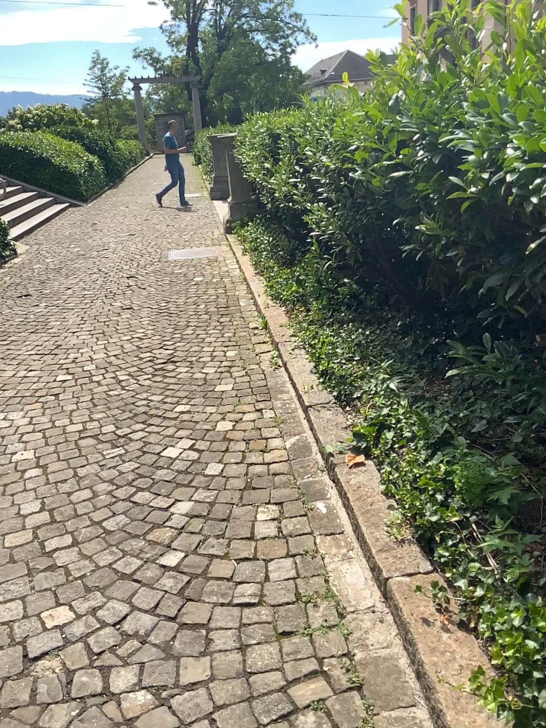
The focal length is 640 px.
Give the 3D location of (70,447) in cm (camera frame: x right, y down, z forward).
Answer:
(-97, 40, 306)

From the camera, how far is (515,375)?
2.06 meters

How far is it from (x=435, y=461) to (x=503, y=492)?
286 millimetres

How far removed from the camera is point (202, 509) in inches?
98.9

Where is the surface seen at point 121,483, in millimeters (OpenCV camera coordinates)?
(-651, 511, 2735)

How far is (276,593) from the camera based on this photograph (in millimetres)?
2034

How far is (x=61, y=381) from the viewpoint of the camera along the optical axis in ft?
12.7

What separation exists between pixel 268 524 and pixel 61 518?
82 centimetres

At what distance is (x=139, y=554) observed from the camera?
7.42 ft

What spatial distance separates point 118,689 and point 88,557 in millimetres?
627

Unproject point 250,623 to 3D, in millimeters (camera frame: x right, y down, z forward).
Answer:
(-69, 776, 1919)

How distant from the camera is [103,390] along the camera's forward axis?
3.72 metres

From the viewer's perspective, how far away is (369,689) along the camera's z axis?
5.44 feet

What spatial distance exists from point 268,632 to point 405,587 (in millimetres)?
423

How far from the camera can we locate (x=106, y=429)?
10.6ft

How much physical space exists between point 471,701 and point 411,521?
26.8 inches

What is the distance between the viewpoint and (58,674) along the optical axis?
1777 millimetres

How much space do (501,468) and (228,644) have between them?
1022 mm
